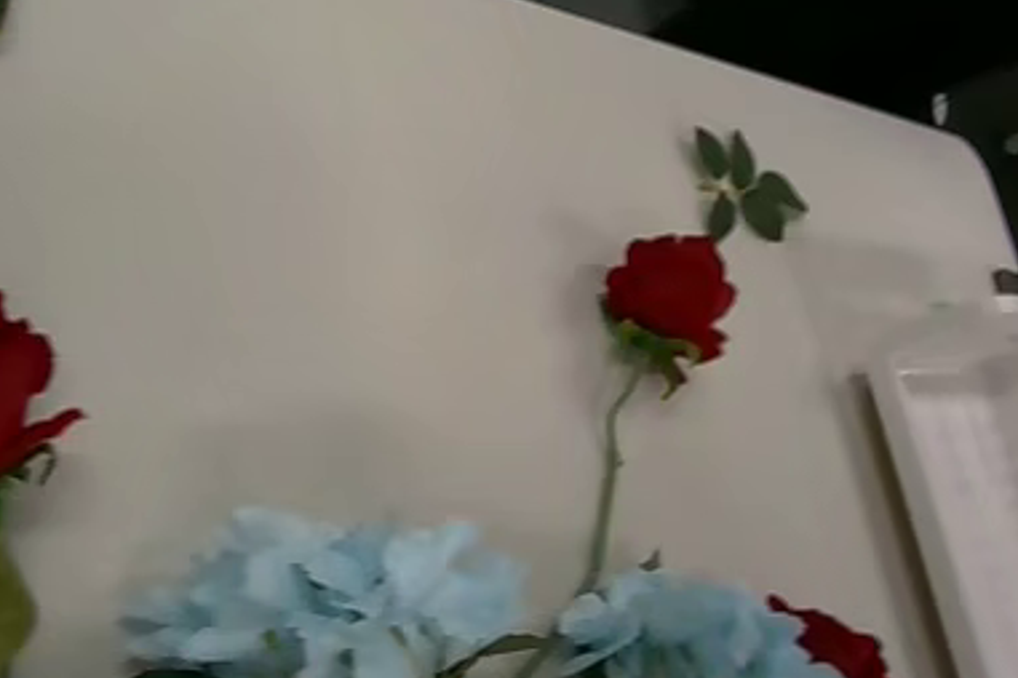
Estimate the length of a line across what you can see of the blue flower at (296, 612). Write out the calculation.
True size ≈ 14.8 cm
Endpoints: (141, 602), (514, 628)
Size in pixels = √((514 − 141)² + (628 − 602)²) = 374 px
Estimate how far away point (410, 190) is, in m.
0.59
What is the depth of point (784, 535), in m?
0.70
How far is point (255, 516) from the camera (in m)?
0.40
